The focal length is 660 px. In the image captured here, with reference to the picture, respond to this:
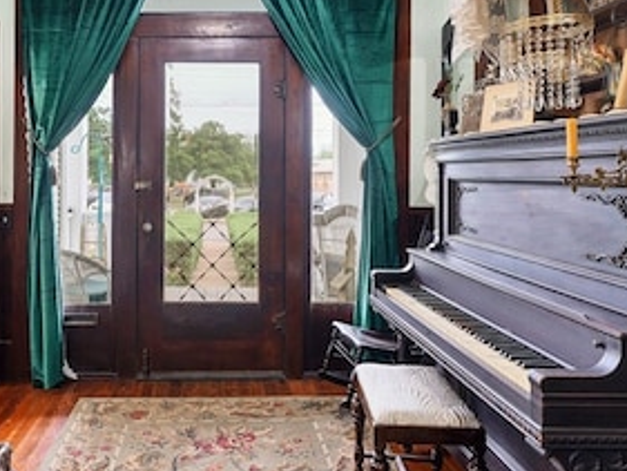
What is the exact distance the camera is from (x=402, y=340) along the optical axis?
3099 mm

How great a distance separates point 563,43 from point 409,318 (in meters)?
1.09

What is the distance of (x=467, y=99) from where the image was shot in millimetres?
3018

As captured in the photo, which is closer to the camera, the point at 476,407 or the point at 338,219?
the point at 476,407

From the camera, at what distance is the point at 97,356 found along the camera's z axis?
394 cm

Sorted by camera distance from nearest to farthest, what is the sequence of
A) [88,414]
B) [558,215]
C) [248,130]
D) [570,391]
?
1. [570,391]
2. [558,215]
3. [88,414]
4. [248,130]

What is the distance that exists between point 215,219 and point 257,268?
0.40 metres

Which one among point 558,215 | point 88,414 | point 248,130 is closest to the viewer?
point 558,215

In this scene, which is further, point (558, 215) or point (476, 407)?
point (476, 407)

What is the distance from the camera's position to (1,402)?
347cm

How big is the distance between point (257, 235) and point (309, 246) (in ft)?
1.06

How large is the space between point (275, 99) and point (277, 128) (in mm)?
177

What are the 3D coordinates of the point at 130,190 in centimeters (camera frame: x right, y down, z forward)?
(-113, -27, 388)

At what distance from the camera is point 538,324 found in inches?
76.3

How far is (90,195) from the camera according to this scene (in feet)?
12.8

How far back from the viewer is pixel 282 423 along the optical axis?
3369 millimetres

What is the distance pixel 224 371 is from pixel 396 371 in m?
1.77

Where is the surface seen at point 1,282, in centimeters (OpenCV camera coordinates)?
(-189, 29, 375)

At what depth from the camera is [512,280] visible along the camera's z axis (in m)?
2.25

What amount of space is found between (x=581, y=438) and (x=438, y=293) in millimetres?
1195

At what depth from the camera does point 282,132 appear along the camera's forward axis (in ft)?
13.1

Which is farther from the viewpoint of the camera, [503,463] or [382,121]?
[382,121]

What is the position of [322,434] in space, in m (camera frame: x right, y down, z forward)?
(0.02, 0.95, 3.25)
